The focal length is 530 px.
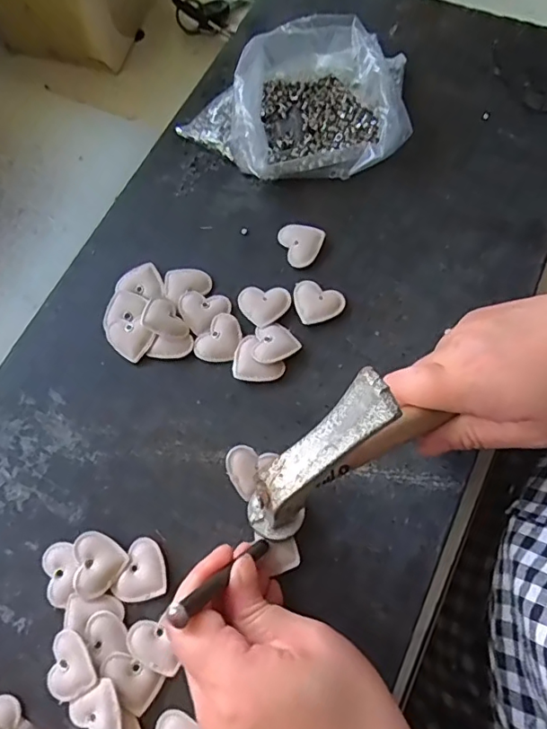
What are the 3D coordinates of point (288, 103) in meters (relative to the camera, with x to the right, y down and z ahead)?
(0.012, -0.202, 0.410)

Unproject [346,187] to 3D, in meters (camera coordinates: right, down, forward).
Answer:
(0.053, -0.129, 0.388)

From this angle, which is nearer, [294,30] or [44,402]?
[44,402]

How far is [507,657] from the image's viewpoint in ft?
0.91

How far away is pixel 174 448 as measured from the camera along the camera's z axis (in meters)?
0.33

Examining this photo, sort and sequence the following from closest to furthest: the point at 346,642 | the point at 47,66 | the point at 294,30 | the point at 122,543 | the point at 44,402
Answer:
the point at 346,642 → the point at 122,543 → the point at 44,402 → the point at 294,30 → the point at 47,66

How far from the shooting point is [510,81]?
1.326 ft

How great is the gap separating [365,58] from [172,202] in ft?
0.56

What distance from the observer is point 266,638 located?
239 millimetres

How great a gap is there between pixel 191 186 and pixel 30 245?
4.94 inches

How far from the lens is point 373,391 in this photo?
0.632 feet

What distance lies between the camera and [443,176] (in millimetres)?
388

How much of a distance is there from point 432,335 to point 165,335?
0.17 m

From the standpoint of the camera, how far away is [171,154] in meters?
0.41

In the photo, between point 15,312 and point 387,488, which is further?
point 15,312

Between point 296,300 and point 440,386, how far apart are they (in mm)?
122

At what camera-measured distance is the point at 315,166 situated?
38.2 cm

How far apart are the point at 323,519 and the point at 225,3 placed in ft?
1.50

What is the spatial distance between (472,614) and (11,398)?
0.33 m

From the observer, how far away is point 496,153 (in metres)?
0.39

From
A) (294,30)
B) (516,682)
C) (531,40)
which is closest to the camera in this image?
(516,682)

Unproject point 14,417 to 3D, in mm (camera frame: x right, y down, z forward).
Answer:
(-165, 34, 337)

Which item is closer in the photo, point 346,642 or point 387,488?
point 346,642
